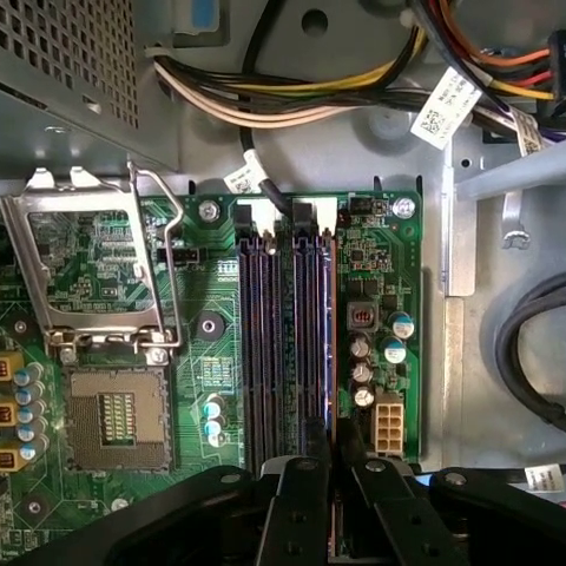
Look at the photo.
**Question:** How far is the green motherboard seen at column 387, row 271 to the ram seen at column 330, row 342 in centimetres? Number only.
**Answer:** 3.7

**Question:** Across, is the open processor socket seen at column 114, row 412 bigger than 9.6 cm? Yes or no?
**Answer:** no

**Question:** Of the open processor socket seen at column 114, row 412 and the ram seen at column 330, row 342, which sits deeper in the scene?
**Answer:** open processor socket

